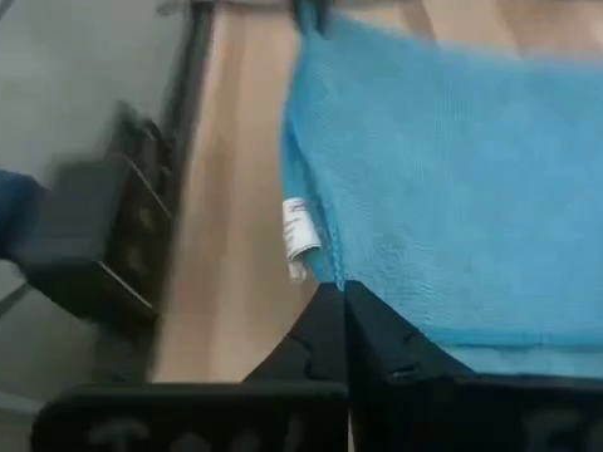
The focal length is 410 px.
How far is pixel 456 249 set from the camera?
16.7 cm

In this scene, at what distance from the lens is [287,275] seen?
0.169m

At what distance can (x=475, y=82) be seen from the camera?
21.5 centimetres

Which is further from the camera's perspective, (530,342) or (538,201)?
(538,201)

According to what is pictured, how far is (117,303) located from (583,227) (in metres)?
0.184

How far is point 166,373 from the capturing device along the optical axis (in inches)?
5.86

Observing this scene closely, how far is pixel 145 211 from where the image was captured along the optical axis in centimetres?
14.9

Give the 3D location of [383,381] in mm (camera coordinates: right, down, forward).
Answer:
(13, 24, 64)

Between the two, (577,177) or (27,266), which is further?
(577,177)

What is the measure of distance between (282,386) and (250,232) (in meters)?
0.148

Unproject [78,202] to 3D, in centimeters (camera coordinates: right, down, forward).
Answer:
(-7.1, -0.7, 12.9)

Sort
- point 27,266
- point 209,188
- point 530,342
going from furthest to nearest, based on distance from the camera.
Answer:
point 209,188, point 530,342, point 27,266

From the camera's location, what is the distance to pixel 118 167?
0.138m

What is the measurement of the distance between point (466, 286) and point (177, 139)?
16.0cm

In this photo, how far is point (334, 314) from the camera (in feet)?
0.277

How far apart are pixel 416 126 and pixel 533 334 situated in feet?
0.345

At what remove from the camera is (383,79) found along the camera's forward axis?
0.209m
